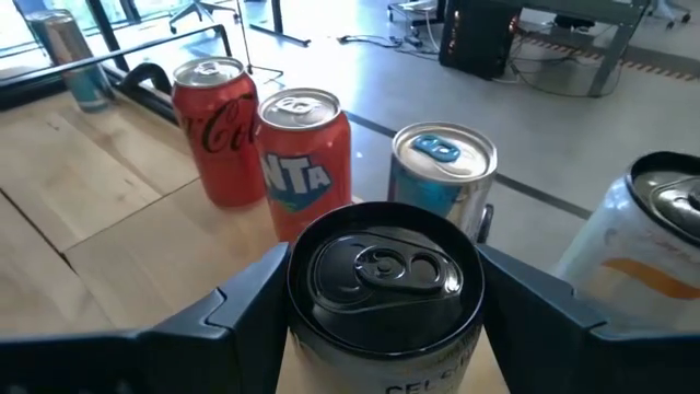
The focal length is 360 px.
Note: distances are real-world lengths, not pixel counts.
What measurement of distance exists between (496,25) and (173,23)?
276.8 cm

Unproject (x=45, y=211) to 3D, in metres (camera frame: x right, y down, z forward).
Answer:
(-0.348, 0.015, 0.393)

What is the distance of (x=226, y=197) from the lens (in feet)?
1.044

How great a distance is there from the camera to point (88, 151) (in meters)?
0.478

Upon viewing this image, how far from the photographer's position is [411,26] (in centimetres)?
330.2

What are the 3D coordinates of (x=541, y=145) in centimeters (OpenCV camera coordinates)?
(104.4, -29.9, 199.5)

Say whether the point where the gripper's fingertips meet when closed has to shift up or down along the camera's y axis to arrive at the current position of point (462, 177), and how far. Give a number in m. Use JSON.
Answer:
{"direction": "up", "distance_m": 0.028}

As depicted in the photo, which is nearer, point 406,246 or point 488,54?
point 406,246

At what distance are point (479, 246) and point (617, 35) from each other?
9.601 feet

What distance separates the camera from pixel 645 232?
118 mm

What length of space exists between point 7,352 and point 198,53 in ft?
11.231

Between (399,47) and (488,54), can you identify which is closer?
(488,54)

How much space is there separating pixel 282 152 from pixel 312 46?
316.2 cm

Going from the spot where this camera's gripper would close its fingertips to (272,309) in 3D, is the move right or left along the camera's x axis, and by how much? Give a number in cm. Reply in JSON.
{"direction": "left", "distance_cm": 2.9}

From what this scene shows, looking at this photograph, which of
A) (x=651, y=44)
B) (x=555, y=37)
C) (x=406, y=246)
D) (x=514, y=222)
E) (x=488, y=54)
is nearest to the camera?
(x=406, y=246)

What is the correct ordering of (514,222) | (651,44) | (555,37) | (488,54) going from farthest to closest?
(651,44) > (555,37) > (488,54) > (514,222)

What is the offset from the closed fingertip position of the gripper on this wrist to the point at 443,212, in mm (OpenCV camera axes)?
(31, -11, 60)

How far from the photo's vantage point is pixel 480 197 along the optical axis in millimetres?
172

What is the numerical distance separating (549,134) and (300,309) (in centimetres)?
232.5

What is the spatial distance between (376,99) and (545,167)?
1.126 m

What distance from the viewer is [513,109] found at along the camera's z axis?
227.6cm

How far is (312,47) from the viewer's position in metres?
3.064

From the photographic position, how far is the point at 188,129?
0.899ft

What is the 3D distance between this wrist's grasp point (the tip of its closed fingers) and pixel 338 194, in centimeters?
14.8

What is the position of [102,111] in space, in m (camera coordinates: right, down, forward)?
(-0.402, -0.137, 0.556)

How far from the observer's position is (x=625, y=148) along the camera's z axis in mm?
1974
